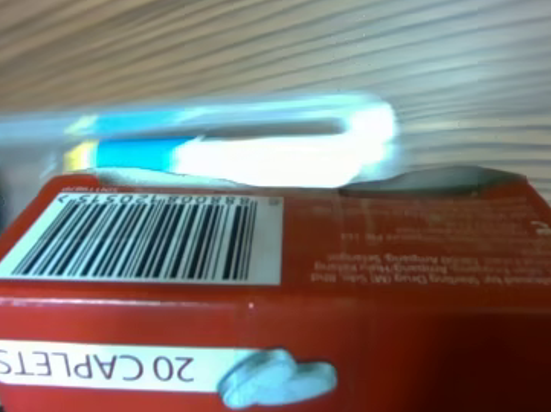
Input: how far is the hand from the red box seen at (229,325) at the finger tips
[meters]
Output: 0.05 meters from the fingertips.
